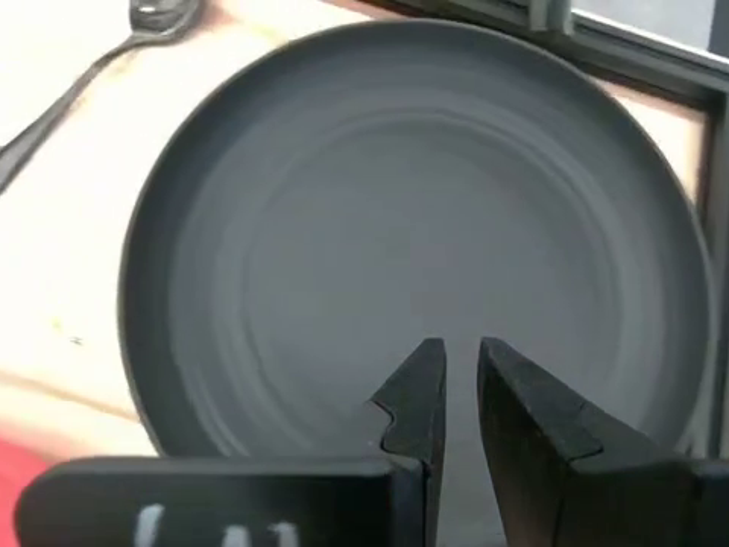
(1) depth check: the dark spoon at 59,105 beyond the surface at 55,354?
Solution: Yep.
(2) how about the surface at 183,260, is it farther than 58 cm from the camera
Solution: Nope.
